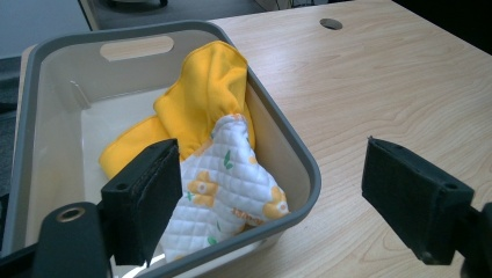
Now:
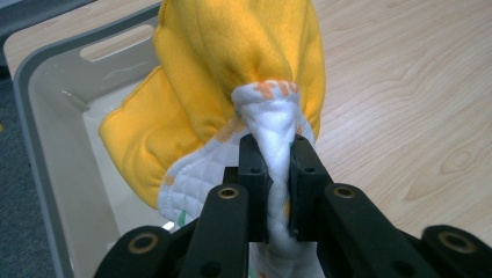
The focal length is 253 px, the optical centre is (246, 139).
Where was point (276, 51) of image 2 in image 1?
moved
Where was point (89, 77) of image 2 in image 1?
[101, 75]
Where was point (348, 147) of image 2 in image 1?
[348, 171]
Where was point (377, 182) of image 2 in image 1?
hidden
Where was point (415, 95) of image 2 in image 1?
[408, 134]
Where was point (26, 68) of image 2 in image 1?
[46, 48]
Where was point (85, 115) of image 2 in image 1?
[84, 112]
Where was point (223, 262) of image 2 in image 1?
on the gripper
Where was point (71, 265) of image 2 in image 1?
[27, 226]
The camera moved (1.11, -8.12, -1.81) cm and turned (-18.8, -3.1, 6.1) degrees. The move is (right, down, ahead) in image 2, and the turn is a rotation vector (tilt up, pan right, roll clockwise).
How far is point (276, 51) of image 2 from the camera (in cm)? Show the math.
Same point in image 1: it moved, so can't triangulate
Depth by eye ~ 9.0 cm
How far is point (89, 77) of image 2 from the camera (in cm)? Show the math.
Same point in image 1: (101, 75)
Lens distortion: small
Without the rotation = (101, 75) rotated by (18.8, 3.1, -6.1) degrees = (89, -3)
Disparity in y = -3 - 77 = -80 px
Pixels from centre = -3 - 139 = -142 px
Depth = (focal length * move down - pixels from centre * move ahead) / disparity = (253 * (-8.12) - (-142) * (-1.81)) / (-80) = (-2054.36 - 257.02) / (-80) = -2311.38 / (-80) = 28.9 cm
